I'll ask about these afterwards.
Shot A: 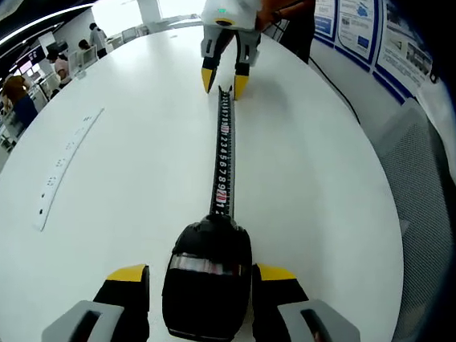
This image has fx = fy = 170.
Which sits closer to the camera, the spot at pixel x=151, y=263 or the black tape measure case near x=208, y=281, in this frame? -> The black tape measure case near x=208, y=281.
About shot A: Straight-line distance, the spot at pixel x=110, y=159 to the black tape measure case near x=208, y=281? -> 23.1 cm.
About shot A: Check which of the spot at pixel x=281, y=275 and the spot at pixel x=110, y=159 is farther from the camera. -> The spot at pixel x=110, y=159.
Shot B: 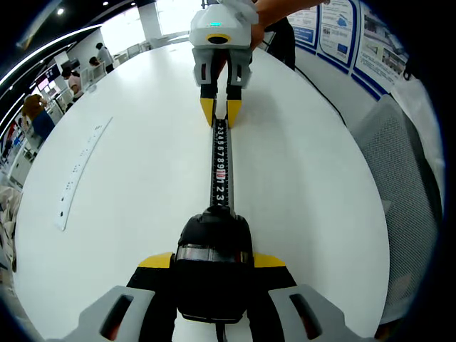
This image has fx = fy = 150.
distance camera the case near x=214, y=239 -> 8.0 cm.
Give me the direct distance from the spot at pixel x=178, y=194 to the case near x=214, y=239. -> 11.2 cm.
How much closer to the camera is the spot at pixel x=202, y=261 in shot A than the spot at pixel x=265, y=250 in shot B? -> 7.4 cm.
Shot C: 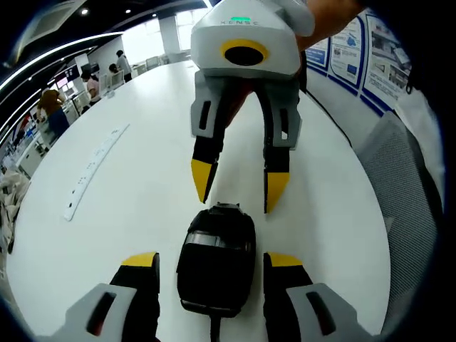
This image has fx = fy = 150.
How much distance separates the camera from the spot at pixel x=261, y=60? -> 6.8 cm.
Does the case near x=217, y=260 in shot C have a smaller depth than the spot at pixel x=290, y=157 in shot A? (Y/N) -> Y.
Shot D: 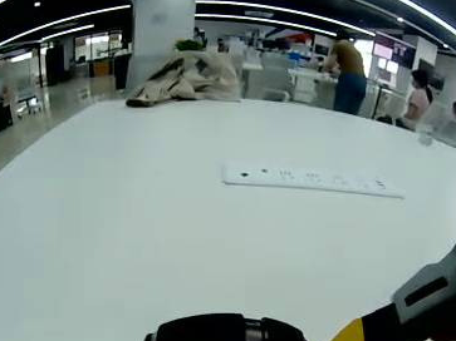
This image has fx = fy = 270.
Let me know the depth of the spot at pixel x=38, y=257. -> 21.2 cm.
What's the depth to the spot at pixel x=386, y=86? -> 315.8 cm.
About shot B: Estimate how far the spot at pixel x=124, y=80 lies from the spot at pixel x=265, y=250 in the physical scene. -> 79.5 cm.
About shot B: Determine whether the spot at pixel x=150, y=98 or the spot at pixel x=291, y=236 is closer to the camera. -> The spot at pixel x=291, y=236.
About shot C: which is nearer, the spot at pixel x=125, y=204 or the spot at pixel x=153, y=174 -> The spot at pixel x=125, y=204.
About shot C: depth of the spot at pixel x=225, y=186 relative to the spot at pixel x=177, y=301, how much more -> 8.8 cm.
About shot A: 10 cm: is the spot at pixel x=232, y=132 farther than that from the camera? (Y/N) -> Y.
